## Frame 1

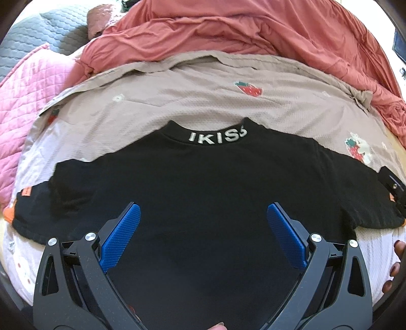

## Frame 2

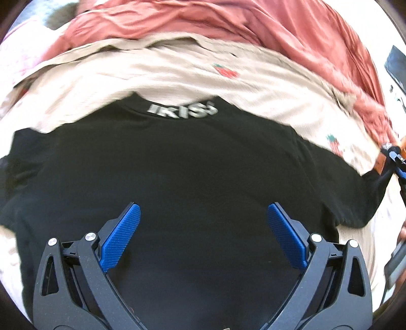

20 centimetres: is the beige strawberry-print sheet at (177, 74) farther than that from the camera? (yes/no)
Yes.
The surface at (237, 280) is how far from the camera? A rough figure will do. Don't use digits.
Eleven centimetres.
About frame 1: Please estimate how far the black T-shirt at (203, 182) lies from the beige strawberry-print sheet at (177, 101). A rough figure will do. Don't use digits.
Eighteen centimetres.
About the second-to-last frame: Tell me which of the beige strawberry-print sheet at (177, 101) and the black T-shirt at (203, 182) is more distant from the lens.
The beige strawberry-print sheet.
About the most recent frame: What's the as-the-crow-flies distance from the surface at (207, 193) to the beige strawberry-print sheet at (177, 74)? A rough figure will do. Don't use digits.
Twenty-two centimetres.
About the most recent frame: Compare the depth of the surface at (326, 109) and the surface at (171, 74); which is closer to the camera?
The surface at (171, 74).
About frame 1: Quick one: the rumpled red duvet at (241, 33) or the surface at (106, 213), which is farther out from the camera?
The rumpled red duvet at (241, 33).
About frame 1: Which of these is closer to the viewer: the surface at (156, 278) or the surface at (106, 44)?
The surface at (156, 278).
